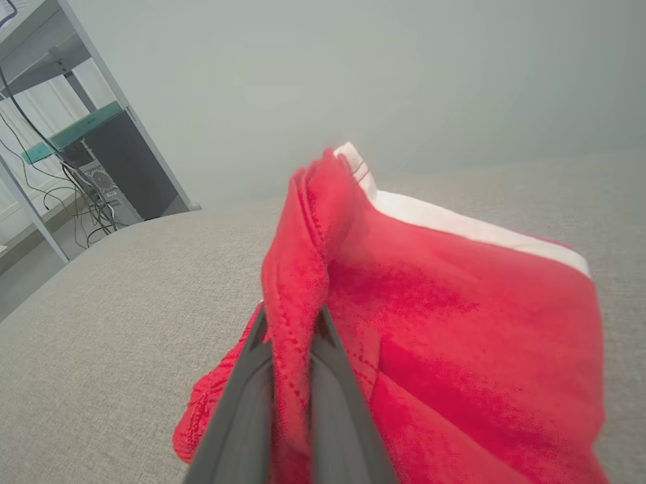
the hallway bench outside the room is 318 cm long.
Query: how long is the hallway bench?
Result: 318 cm
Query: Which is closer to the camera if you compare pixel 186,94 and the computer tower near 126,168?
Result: I'd say pixel 186,94.
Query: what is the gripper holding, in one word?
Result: cloth
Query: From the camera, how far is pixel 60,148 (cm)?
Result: Pixel 60,148 sits about 106.1 cm away.
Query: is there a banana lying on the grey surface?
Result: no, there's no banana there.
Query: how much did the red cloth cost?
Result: i can't tell its price from a photo.
